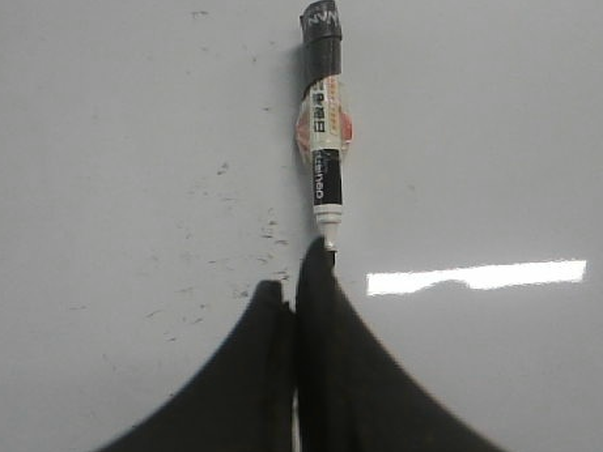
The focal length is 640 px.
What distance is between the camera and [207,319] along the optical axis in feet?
1.096

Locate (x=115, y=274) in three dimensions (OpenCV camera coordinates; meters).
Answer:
(-0.097, 0.025, 0.338)

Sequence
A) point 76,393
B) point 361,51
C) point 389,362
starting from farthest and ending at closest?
point 361,51
point 76,393
point 389,362

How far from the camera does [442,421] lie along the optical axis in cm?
7.8

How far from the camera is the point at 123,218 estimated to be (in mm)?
342

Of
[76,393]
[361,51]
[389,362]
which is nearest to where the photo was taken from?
[389,362]

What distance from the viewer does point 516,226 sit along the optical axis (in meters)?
0.336

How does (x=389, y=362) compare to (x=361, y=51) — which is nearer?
(x=389, y=362)

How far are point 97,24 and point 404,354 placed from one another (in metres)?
0.247

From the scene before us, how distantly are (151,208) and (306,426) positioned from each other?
255 mm

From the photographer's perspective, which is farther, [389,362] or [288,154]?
[288,154]

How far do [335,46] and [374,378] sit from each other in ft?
0.875

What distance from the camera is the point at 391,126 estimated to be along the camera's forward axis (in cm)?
34.6

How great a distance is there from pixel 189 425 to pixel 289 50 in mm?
305

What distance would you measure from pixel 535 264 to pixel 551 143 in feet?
0.216

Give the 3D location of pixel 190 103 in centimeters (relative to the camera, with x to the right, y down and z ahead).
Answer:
(-6.2, -6.8, 35.1)

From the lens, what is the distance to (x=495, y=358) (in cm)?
32.7

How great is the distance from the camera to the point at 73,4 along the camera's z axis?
0.360m

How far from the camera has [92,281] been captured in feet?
1.109

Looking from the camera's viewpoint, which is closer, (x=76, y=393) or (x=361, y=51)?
(x=76, y=393)

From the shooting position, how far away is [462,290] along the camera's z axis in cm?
33.2

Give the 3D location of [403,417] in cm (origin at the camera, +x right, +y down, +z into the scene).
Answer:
(1.2, 2.2, 7.7)

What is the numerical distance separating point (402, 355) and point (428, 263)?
4.9 centimetres
